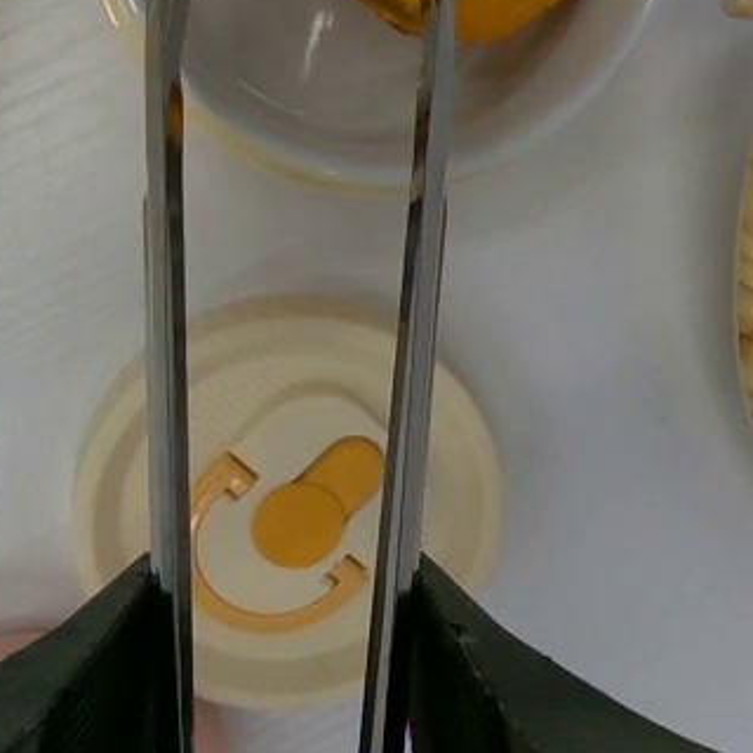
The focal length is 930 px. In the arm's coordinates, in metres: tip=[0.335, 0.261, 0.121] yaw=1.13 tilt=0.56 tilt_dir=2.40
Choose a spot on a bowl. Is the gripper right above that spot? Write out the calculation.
Bowl: at (257, 107)
Spot straight below the gripper: (219, 404)
Gap right in the picture ~ 0.005 m
Gap up in the picture ~ 0.071 m
Picture right, in the arm's axes = (cos(yaw), sin(yaw)) = (cos(1.13), sin(1.13)) = (0.427, 0.904)
Picture up, in the arm's axes = (-sin(yaw), cos(yaw)) = (-0.904, 0.427)
Move = gap right * picture right + gap up * picture up = 0.005 * (0.427, 0.904) + 0.071 * (-0.904, 0.427) = (-0.062, 0.035) m
New position = tip + move = (0.335, 0.261) + (-0.062, 0.035) = (0.273, 0.296) m
Length of the move = sqrt((-0.062)**2 + 0.035**2) = 0.071 m
Lined up (within 0.02 m)? 0.071 >= 0.02, so no
